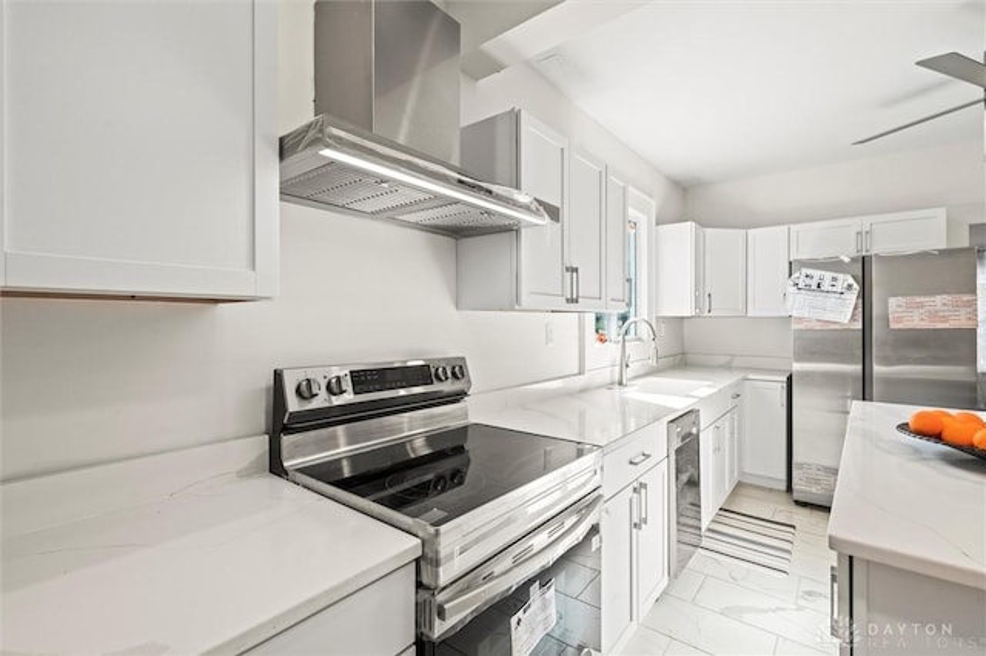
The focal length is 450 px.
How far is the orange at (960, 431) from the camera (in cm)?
117.7
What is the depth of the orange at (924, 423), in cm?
126.2
